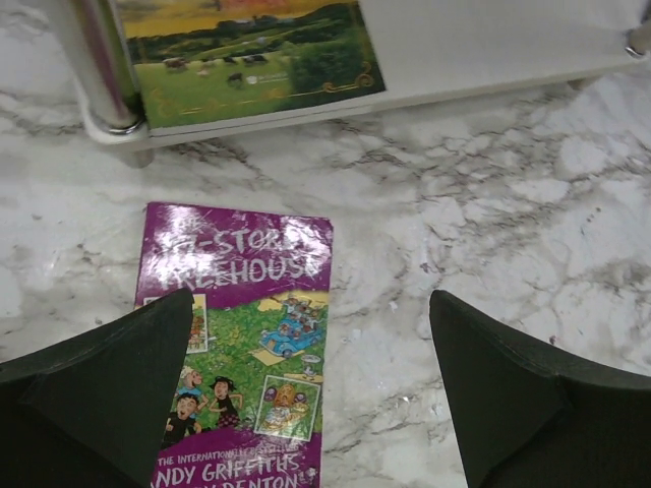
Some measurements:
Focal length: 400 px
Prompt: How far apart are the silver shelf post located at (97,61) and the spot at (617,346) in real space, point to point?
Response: About 495 millimetres, straight-line.

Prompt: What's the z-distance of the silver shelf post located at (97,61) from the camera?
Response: 171 millimetres, roughly.

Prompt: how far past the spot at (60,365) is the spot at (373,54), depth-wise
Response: Depth difference is 178 millimetres.

